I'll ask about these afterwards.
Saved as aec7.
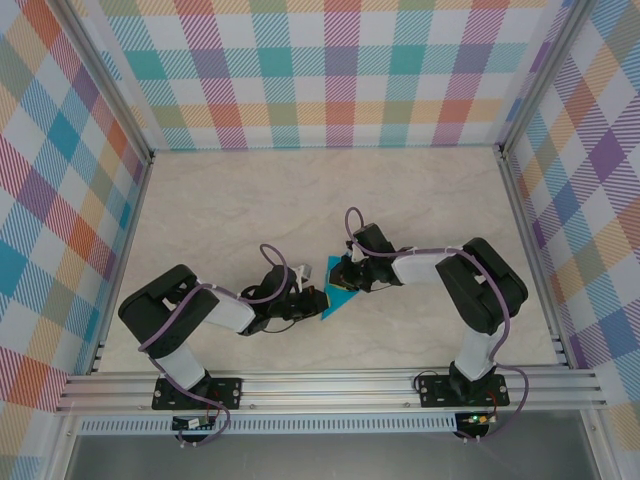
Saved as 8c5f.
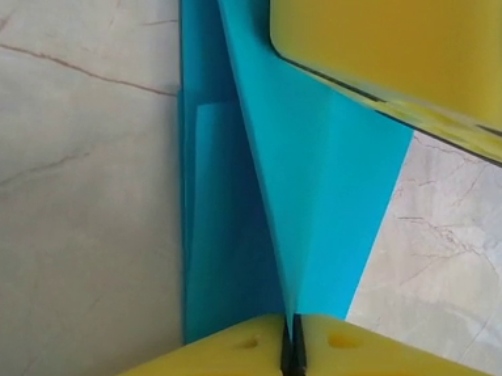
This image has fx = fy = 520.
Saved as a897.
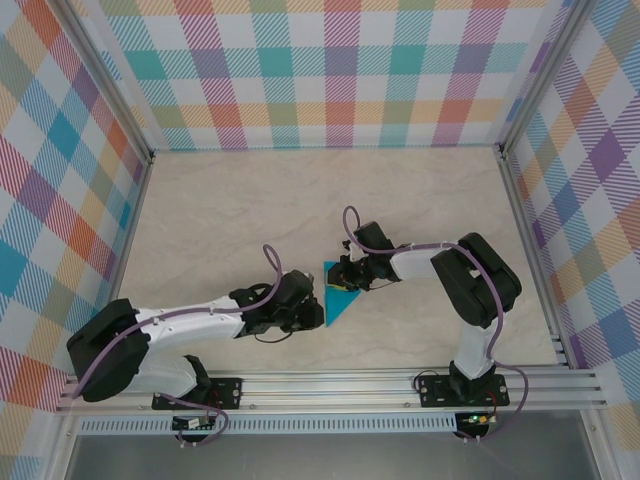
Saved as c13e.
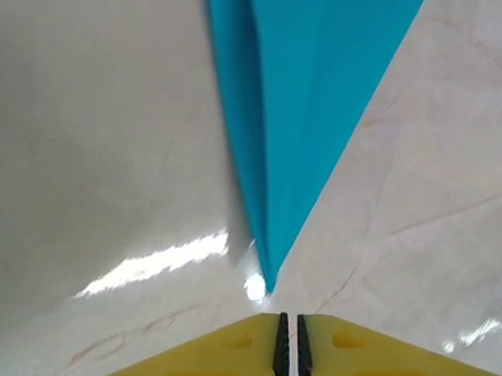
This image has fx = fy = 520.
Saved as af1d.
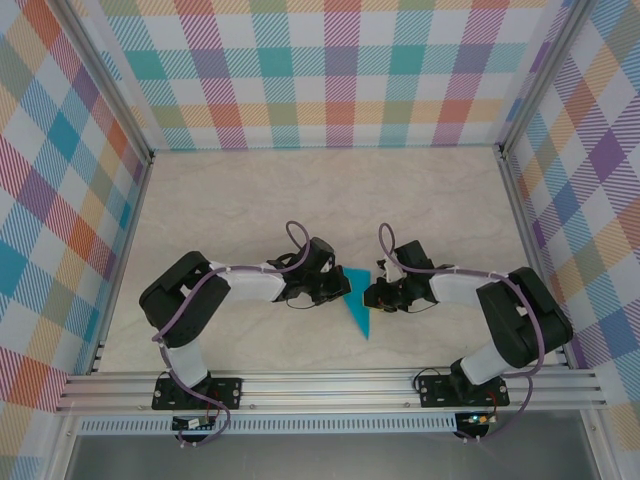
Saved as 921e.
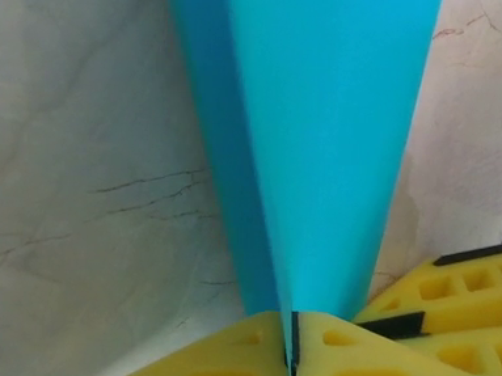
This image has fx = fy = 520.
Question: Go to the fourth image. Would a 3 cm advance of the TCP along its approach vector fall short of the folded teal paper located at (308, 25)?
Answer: yes

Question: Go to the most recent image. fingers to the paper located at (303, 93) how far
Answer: about 5 cm

